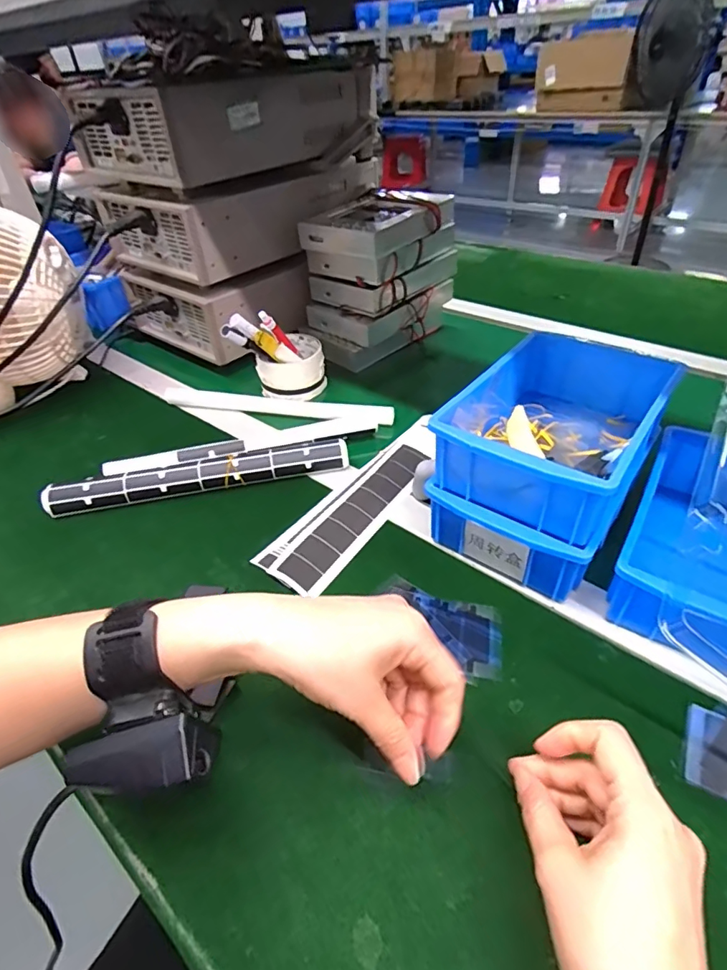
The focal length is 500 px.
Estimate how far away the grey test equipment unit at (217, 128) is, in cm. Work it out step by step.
Edges: (75, 142), (371, 116)
Real size ≈ 38.9 cm
Size in pixels = √((371 - 75)² + (142 - 116)²) = 297 px
Distance = focal length × real size / size in pixels = 500 × 38.9 / 297 = 65.5 cm
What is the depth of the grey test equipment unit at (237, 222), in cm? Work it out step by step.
Edges: (100, 217), (379, 181)
Real size ≈ 41.4 cm
Size in pixels = √((379 - 100)² + (217 - 181)²) = 281 px
Distance = focal length × real size / size in pixels = 500 × 41.4 / 281 = 73.7 cm
